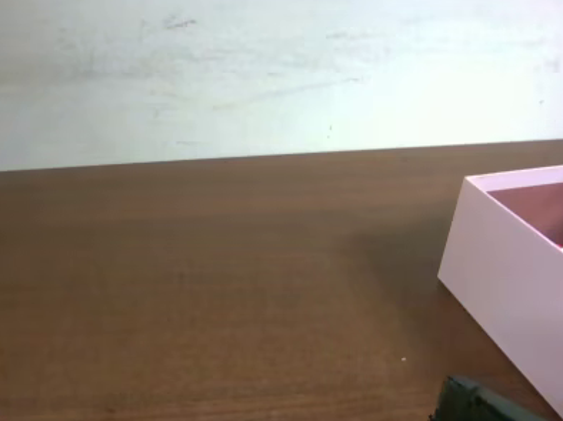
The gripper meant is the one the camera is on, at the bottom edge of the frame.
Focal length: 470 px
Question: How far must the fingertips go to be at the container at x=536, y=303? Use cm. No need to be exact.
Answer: The Euclidean distance from the gripper fingertips to the container at x=536, y=303 is 27cm.

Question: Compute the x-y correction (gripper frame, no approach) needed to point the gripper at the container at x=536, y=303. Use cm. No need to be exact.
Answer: The in-plane displacement from the gripper axis to the container at x=536, y=303 amounts to 20cm to the right and 9cm down.

